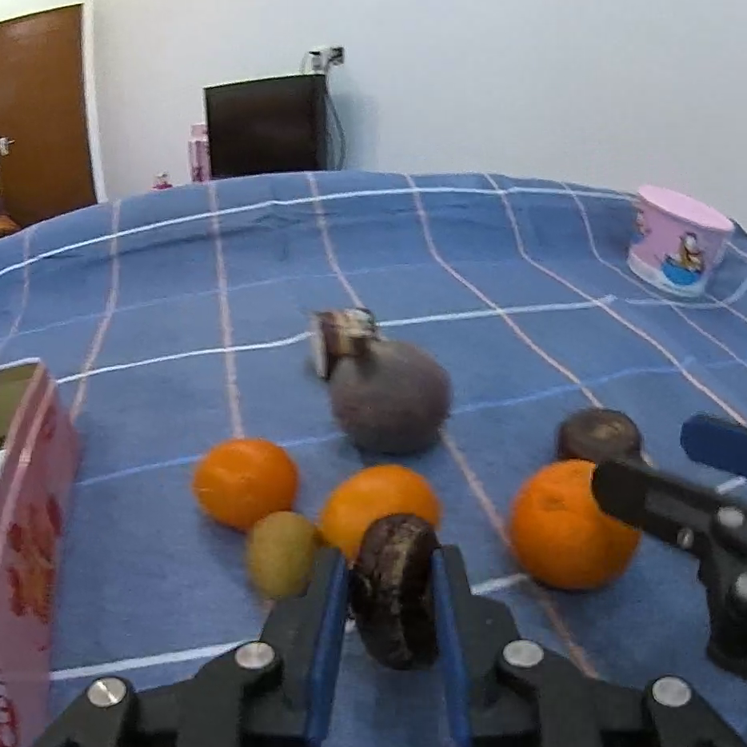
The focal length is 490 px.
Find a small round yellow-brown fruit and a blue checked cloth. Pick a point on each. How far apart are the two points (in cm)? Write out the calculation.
Small round yellow-brown fruit: pixel (285, 539), depth ~ 14.4 cm
Blue checked cloth: pixel (165, 308), depth ~ 31.1 cm
Offset in the image plane ~ 17.5 cm
Depth offset = 31.1 - 14.4 = 16.7 cm
Distance = sqrt(offset in the image plane**2 + depth offset**2) = sqrt(17.5**2 + 16.7**2) = 24.2 cm
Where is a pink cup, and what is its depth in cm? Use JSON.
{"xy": [681, 243], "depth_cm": 35.7}
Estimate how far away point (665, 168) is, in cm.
86.8
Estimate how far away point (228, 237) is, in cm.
35.7
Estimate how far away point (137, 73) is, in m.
2.172
